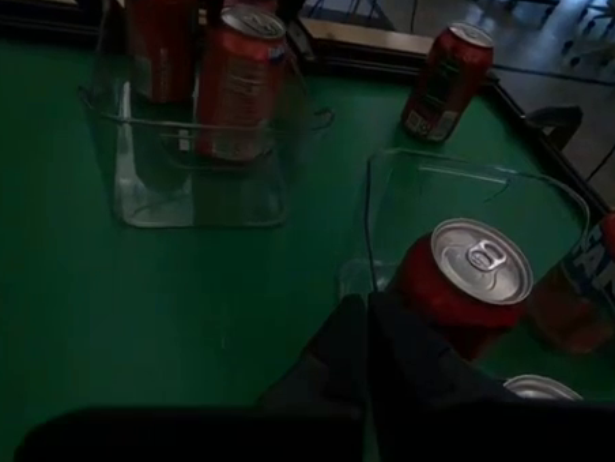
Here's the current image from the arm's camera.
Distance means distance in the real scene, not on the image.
If I drew a straight line from point (457, 33) to point (255, 30), how long would it be?
24.6 cm

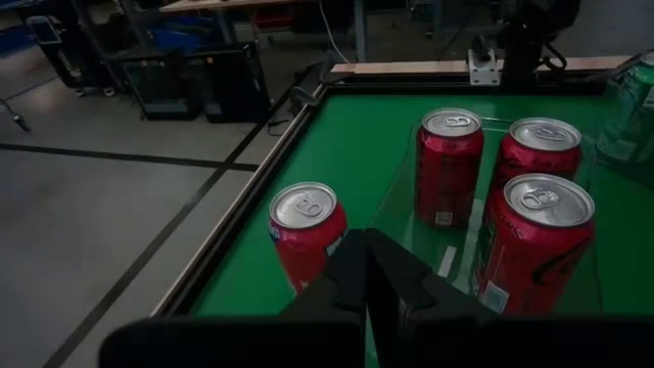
If I drew a straight line from point (231, 136) to point (333, 45), how long would it be?
112.4 cm

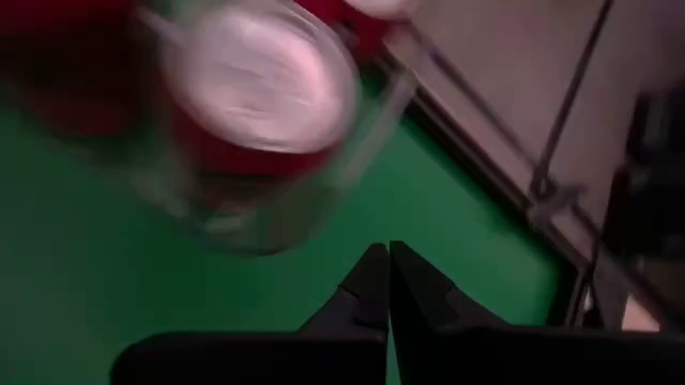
If I drew a straight line from point (27, 262) to point (23, 206), how long would it be?
2.9 cm

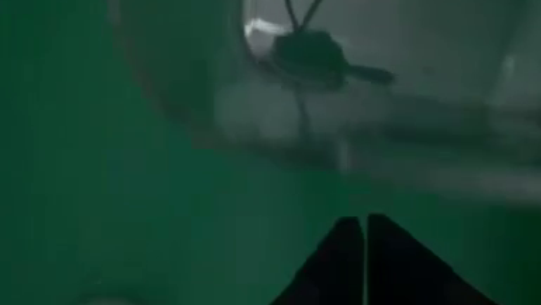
If I drew a straight line from point (377, 111) to point (121, 122), how long would it be?
11.3 cm

